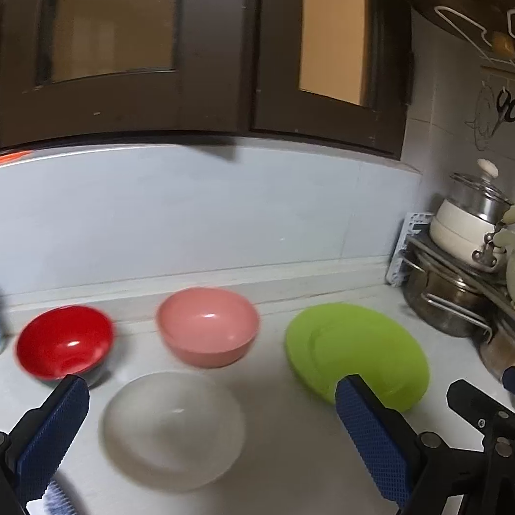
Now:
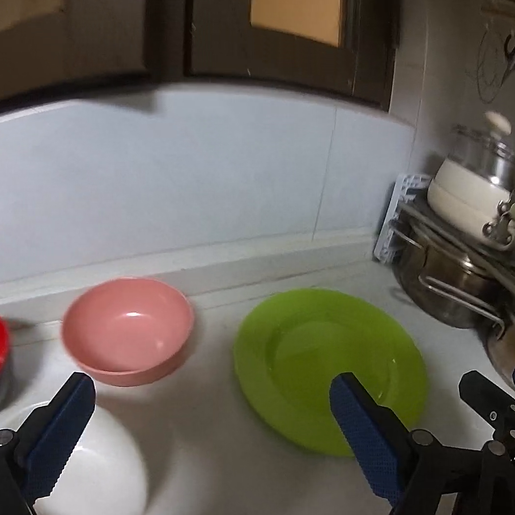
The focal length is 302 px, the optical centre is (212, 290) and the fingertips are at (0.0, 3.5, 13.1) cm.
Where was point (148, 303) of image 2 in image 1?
[222, 307]
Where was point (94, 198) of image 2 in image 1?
[182, 223]
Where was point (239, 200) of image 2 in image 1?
[288, 232]
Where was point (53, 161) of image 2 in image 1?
[153, 189]
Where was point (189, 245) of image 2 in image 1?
[247, 265]
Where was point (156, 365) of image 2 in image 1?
[228, 354]
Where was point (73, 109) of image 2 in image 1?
[174, 151]
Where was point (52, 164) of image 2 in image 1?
[151, 192]
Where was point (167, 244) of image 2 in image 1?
[232, 263]
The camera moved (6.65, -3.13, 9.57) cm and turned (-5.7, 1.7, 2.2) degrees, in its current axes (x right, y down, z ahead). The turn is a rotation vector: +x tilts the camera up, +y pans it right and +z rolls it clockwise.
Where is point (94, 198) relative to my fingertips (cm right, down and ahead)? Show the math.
Match in image 1: (182, 223)
Lens distortion: too large to triangulate
Depth ~ 28.5 cm
Right of the camera ~ -12.2 cm
Down from the camera ~ -9.5 cm
Offset = (right, down, depth) - fingertips = (-12.2, -9.5, 28.5) - (0.0, 3.5, 13.1) = (-12.2, -13.0, 15.4) cm
Between the fingers? no
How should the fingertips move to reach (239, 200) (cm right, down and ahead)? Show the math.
Match in image 1: (288, 232)
Lens distortion: too large to triangulate
Depth ~ 34.5 cm
Right of the camera ~ 3.2 cm
Down from the camera ~ -10.7 cm
Offset = (right, down, depth) - fingertips = (3.2, -10.7, 34.5) - (0.0, 3.5, 13.1) = (3.2, -14.2, 21.4) cm
Between the fingers? no
